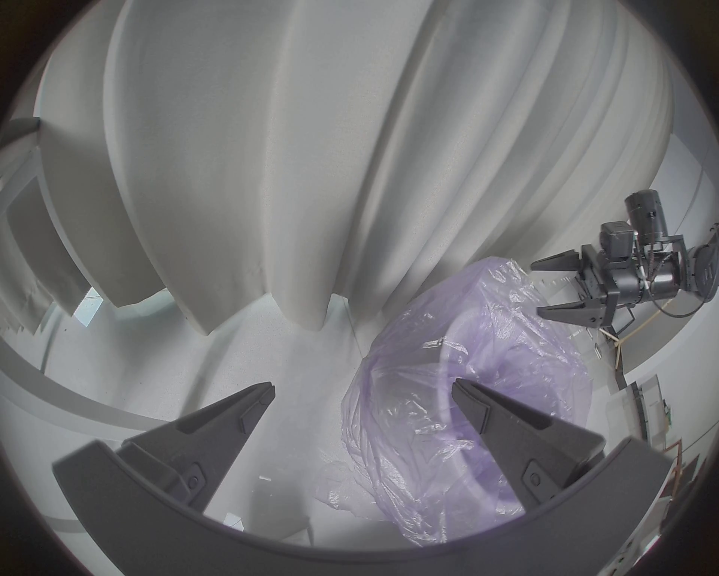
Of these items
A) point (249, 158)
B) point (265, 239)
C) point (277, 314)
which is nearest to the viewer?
point (249, 158)

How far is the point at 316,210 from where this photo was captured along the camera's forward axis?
0.630ft

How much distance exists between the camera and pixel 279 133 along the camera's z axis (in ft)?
0.50

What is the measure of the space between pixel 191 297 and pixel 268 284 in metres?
0.14

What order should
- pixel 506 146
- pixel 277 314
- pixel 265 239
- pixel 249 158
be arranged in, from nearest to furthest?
pixel 506 146
pixel 249 158
pixel 265 239
pixel 277 314

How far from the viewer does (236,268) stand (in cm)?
29.5

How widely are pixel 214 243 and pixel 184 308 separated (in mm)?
118

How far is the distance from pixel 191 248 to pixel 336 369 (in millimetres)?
325

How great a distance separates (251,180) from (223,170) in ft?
0.12

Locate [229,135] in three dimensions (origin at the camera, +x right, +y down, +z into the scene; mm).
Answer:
(-147, -175, 157)

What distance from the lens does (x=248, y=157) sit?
18.7cm

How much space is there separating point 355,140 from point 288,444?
1.425ft

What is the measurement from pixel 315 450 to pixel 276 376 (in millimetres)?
154

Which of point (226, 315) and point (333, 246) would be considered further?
point (226, 315)

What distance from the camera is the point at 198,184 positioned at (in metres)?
0.17

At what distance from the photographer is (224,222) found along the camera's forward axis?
233 millimetres

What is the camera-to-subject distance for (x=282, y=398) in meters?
0.32

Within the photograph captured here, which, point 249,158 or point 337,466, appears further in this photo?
point 337,466

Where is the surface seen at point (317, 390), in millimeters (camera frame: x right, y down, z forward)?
(-79, 195, 342)

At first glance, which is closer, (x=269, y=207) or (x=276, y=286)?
(x=269, y=207)

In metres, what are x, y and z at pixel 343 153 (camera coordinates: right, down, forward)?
(-0.014, -0.118, 0.147)

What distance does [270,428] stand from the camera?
280mm

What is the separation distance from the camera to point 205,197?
0.19 meters
